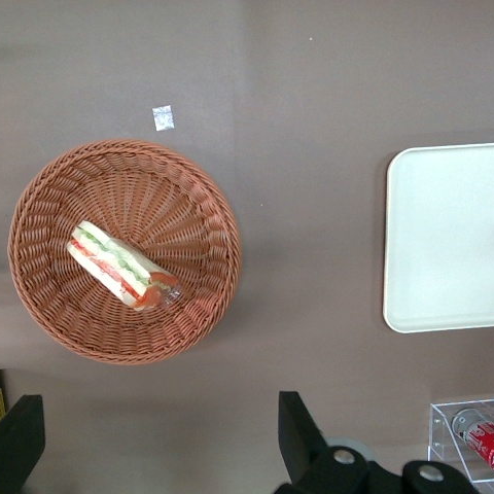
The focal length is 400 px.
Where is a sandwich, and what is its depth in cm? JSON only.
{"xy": [121, 266], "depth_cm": 46.5}
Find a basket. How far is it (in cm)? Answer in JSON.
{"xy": [53, 197], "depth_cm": 51.9}
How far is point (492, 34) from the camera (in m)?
0.519
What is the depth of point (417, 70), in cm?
52.5
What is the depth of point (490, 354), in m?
0.602
